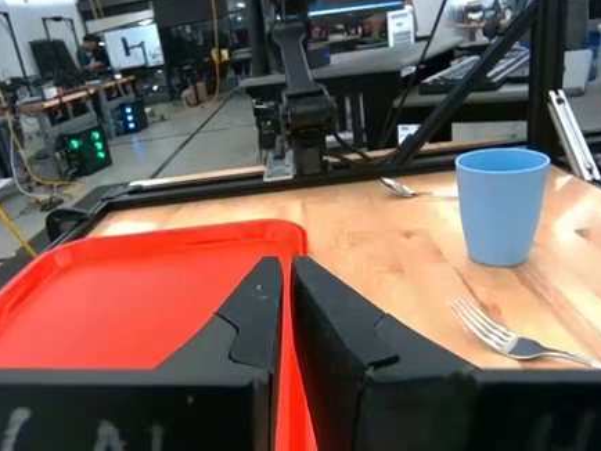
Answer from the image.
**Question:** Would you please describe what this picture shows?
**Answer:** A dark gripper points over a wooden table holding a red tray, a blue cup, a fork and another piece of silver cutlery, with a robot arm and a cluttered workspace behind.

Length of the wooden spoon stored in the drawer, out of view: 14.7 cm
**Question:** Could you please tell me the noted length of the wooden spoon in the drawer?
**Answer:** The wooden spoon is noted as 14.7 cm long.

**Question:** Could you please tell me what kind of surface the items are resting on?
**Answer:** A light wooden tabletop

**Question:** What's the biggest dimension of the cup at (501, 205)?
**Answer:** Approximately 5 inches.

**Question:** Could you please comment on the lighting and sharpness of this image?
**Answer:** The scene is brightly lit, though the image is a little soft, especially in the background.

